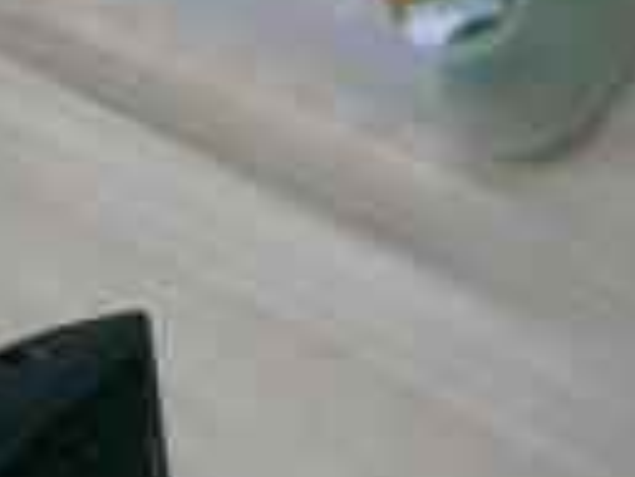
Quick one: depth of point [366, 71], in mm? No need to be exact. Its depth is about 235 millimeters.
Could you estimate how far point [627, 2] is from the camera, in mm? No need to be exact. It's roughly 221 millimeters from the lens.
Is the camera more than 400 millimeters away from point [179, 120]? Nope.
